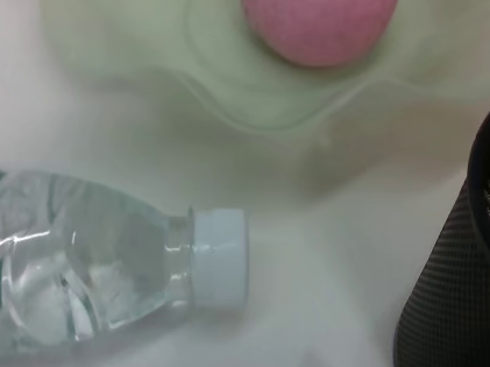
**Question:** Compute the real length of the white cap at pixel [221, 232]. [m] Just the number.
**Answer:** 0.03

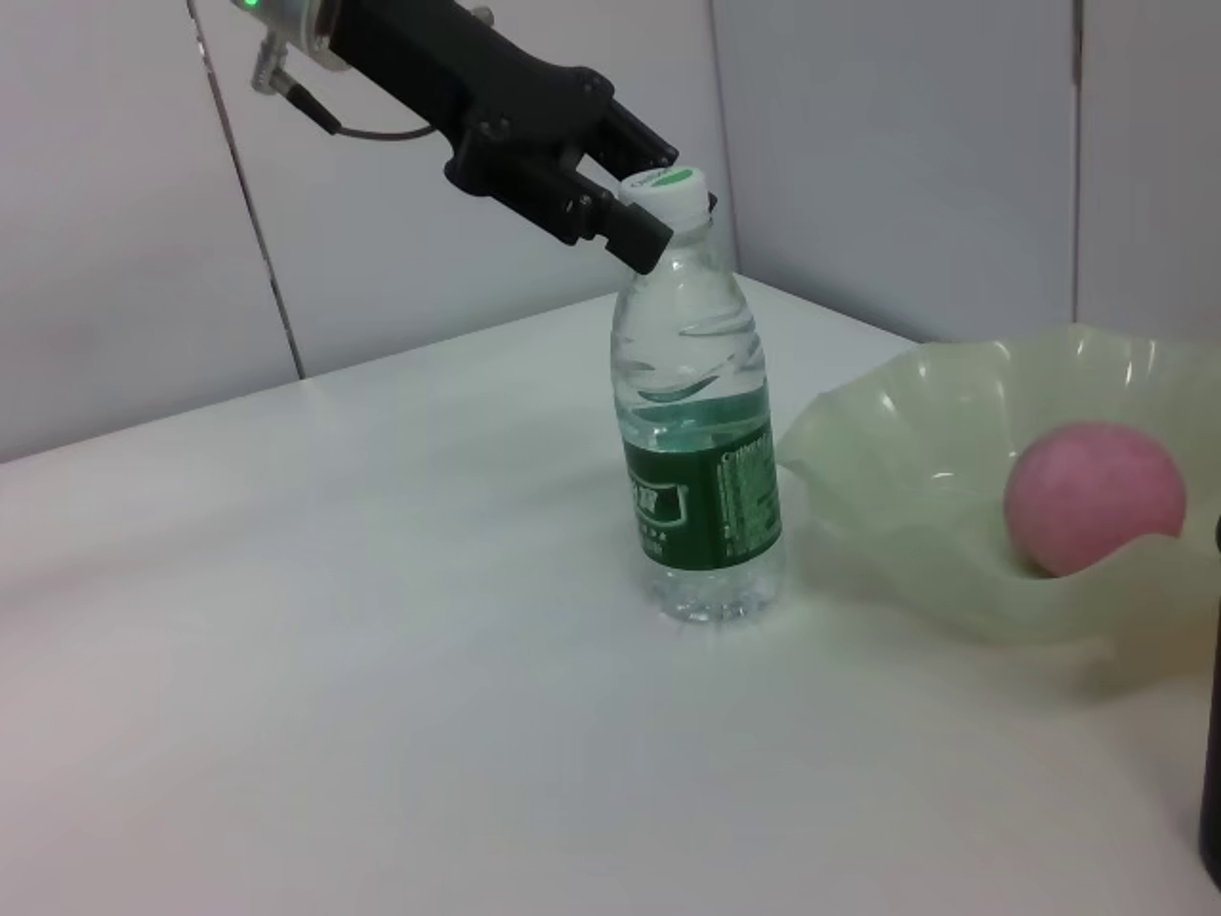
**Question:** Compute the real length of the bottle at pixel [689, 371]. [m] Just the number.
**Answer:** 0.18

